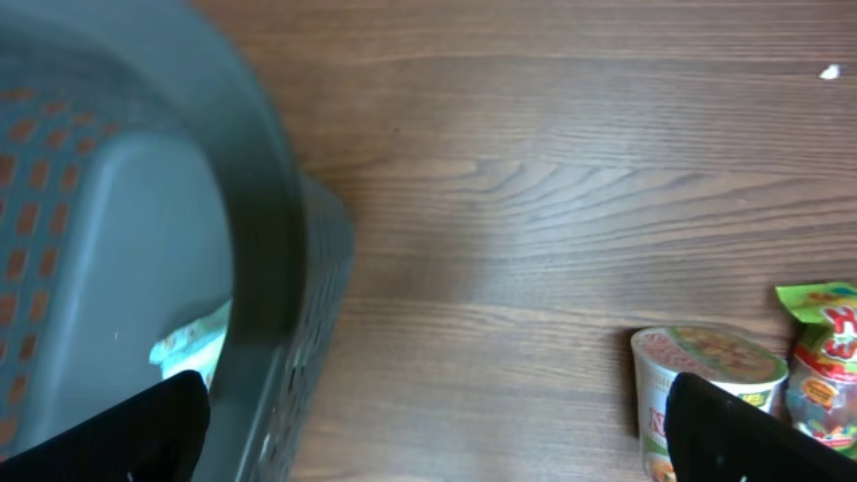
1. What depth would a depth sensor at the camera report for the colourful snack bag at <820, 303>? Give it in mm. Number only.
337
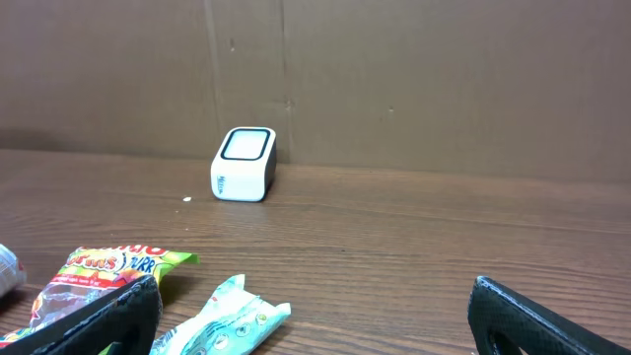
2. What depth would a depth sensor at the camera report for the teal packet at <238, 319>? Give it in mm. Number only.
261
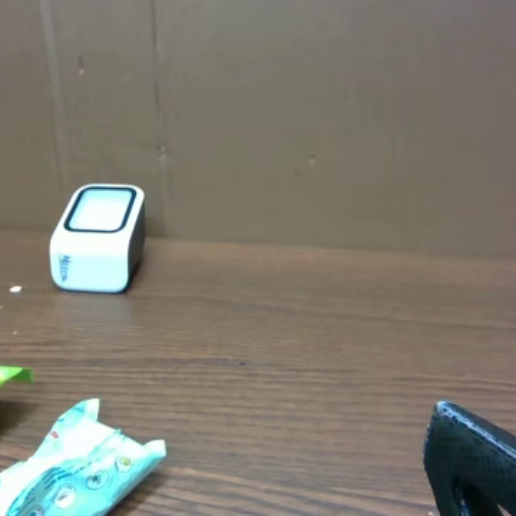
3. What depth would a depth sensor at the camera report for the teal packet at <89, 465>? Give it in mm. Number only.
261
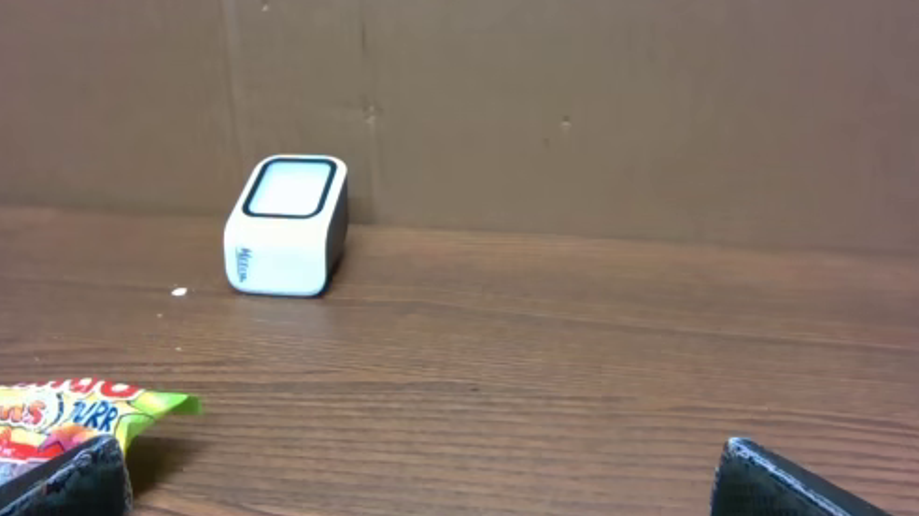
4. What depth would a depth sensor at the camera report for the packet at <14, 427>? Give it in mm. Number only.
309
